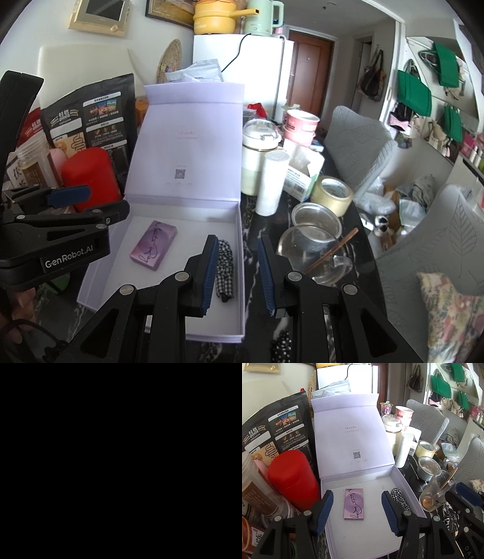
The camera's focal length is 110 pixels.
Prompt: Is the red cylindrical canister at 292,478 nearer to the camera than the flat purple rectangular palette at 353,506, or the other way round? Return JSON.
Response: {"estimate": "red cylindrical canister"}

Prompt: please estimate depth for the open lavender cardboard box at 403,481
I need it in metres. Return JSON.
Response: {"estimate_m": 0.277}

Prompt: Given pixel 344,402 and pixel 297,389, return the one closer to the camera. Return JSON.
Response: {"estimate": "pixel 344,402"}

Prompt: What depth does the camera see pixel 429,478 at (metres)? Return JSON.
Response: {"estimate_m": 0.313}

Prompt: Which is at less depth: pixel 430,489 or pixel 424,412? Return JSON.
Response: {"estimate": "pixel 430,489"}

